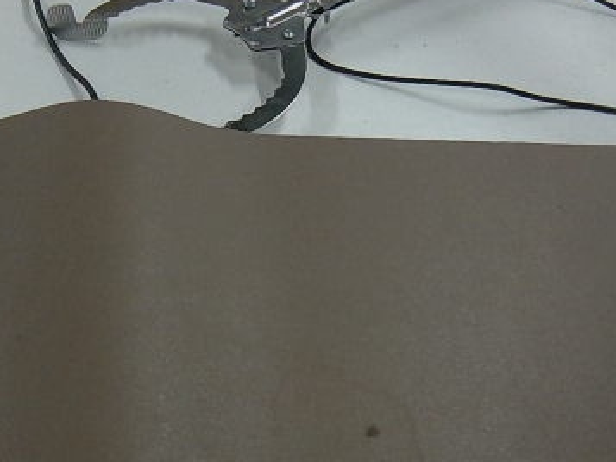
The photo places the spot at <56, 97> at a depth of 44.0 cm.
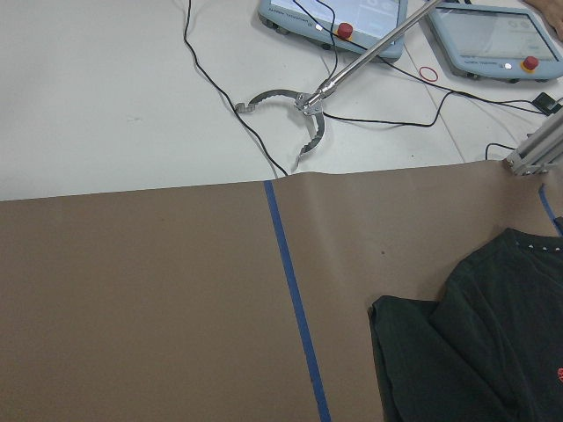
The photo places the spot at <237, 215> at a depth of 47.6 cm.
